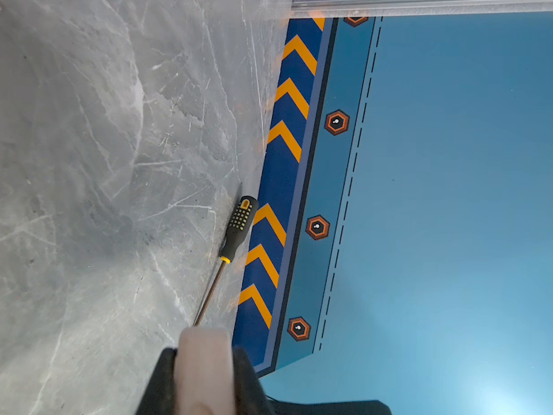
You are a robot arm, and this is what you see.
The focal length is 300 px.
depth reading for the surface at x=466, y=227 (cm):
60.4
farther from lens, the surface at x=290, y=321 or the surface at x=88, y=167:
surface at x=290, y=321
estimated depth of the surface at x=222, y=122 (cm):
32.3
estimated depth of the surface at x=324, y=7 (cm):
61.3
